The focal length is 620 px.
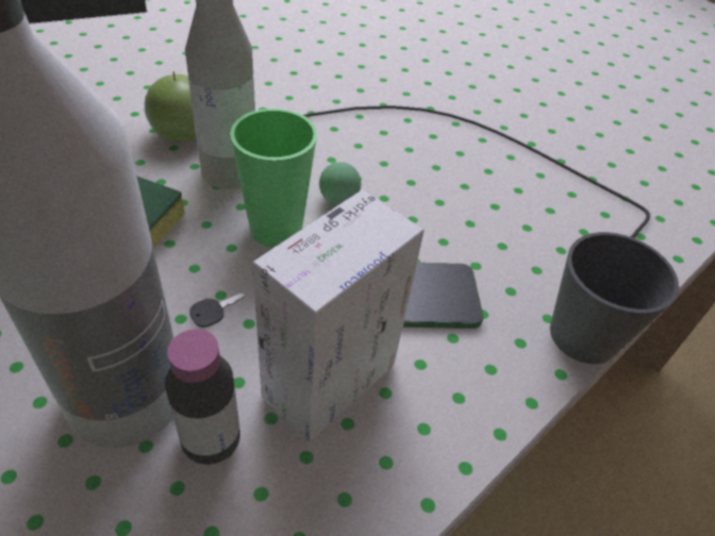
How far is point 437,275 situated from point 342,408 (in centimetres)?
16.3

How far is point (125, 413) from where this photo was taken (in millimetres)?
409

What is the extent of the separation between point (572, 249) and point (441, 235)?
150 mm

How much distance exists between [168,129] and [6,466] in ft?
1.186

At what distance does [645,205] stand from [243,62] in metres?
0.440

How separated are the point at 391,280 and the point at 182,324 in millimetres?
209

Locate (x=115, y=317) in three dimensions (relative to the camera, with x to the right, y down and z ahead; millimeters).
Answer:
(-136, 28, 344)

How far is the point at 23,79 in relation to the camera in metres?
0.255

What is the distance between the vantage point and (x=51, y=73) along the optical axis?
0.265 m

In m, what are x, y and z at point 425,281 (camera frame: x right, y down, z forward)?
(0.060, 0.012, 0.559)

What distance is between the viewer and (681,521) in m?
1.246

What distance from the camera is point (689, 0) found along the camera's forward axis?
1.036m

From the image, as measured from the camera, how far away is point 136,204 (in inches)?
12.79

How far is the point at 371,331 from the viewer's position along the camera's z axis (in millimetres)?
422

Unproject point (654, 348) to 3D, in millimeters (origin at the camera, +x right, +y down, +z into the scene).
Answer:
(687, 186, 1457)

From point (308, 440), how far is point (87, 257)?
8.69 inches

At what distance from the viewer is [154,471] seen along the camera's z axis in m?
0.429

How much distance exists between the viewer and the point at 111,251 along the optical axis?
31.4cm
